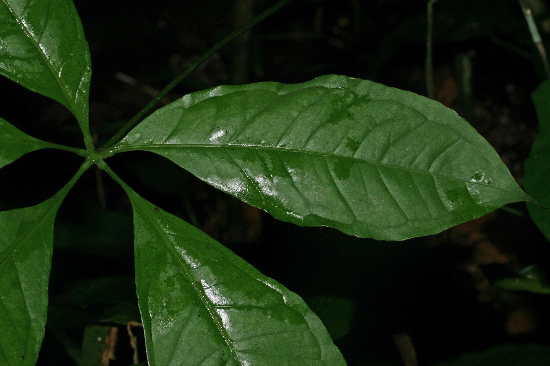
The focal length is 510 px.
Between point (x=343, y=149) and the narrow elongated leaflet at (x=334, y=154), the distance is 0.3 centimetres.
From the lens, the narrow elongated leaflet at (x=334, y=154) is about 15.3 centimetres away.
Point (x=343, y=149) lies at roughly 15.3 centimetres from the camera.
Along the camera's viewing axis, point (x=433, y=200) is 14.7 centimetres out.
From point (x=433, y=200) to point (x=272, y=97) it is 5.7 centimetres.
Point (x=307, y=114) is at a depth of 15.5 centimetres.
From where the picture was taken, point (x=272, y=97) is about 15.7 centimetres away.
